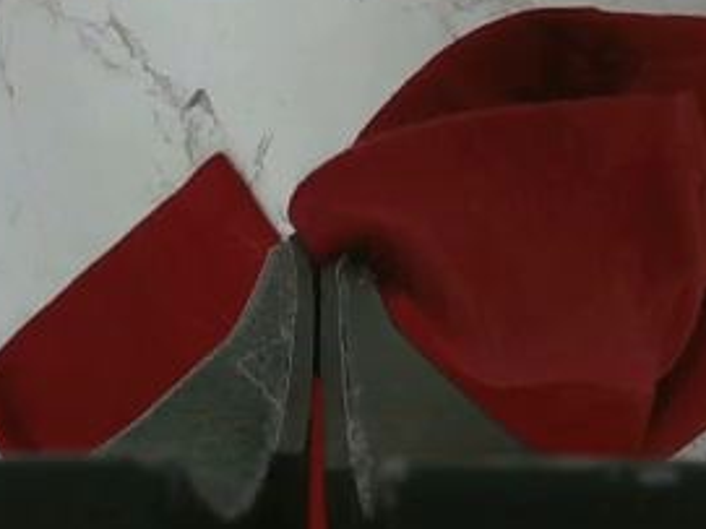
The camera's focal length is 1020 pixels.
Prompt: How far away from the viewer does the spot at pixel [6, 295] sit?
Response: 530 mm

Prompt: Please tell me the depth of the spot at pixel [110, 37] as seen from the camera.
Response: 499 mm

Prompt: Camera-to-spot at pixel [363, 61] range?
Response: 443 mm

